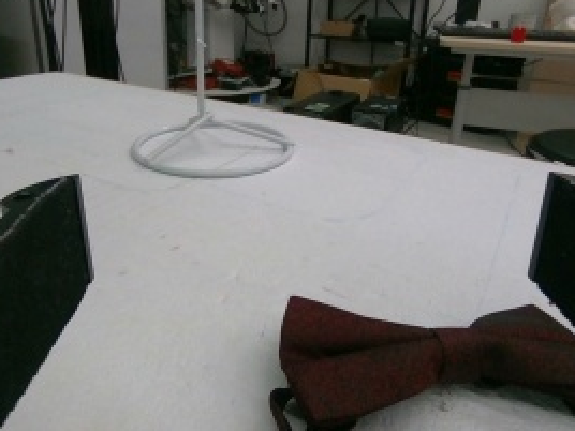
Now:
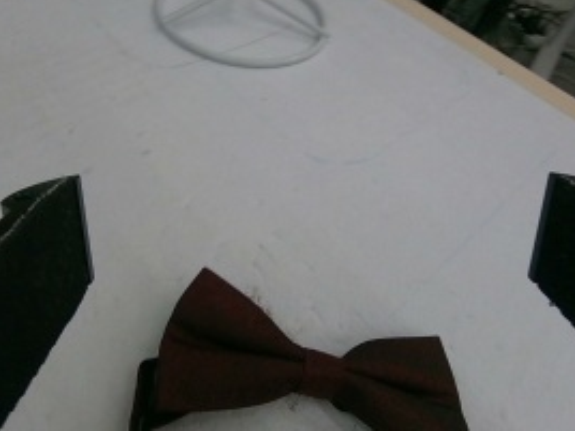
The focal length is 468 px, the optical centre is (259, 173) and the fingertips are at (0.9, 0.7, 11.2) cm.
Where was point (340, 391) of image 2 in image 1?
[484, 356]
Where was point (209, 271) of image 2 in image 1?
[296, 297]
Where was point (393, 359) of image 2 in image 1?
[513, 321]
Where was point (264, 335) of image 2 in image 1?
[383, 328]
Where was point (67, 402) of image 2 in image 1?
out of view
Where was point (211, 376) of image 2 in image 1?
[355, 374]
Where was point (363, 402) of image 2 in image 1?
[513, 359]
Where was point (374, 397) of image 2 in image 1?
[517, 350]
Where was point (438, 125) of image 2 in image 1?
[418, 180]
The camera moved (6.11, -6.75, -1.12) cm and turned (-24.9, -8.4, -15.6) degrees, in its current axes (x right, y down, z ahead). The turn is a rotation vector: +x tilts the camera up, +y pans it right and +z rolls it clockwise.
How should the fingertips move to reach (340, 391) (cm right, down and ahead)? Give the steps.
In image 1: (484, 356)
Lens distortion: small
Corrected for the turn = (484, 356) rotated by (24.9, 8.4, 15.6) degrees = (517, 212)
Shift in y = 212 - 391 = -179 px
Pixels from centre = 212 - 173 = 39 px
Depth = (focal length * move down - pixels from centre * move ahead) / shift = (468 * (-6.75) - 39 * (-1.12)) / (-179) = (-3159 - (-43.68)) / (-179) = -3115.32 / (-179) = 17.4 cm
Right of the camera = (x - centre x) * depth / focal length = (340 - 259) * 17.4 / 468 = 3.0 cm
Down from the camera = (y - centre y) * depth / focal length = (391 - 173) * 17.4 / 468 = 8.1 cm
Offset = (right, down, depth) - fingertips = (3.0, 8.1, 17.4) - (0.9, 0.7, 11.2) = (2.1, 7.4, 6.2) cm
Is that point where the fingertips would close? no
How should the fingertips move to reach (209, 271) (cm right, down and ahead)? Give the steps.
In image 1: (296, 297)
Lens distortion: small
Corrected for the turn = (296, 297) rotated by (24.9, 8.4, 15.6) degrees = (358, 107)
Shift in y = 107 - 271 = -164 px
Pixels from centre = 107 - 173 = -66 px
Depth = (focal length * move down - pixels from centre * move ahead) / shift = (468 * (-6.75) - (-66) * (-1.12)) / (-164) = (-3159 - 73.92) / (-164) = -3232.92 / (-164) = 19.7 cm
Right of the camera = (x - centre x) * depth / focal length = (209 - 259) * 19.7 / 468 = -2.1 cm
Down from the camera = (y - centre y) * depth / focal length = (271 - 173) * 19.7 / 468 = 4.1 cm
Offset = (right, down, depth) - fingertips = (-2.1, 4.1, 19.7) - (0.9, 0.7, 11.2) = (-3.0, 3.4, 8.5) cm
Is that point where the fingertips would close? no
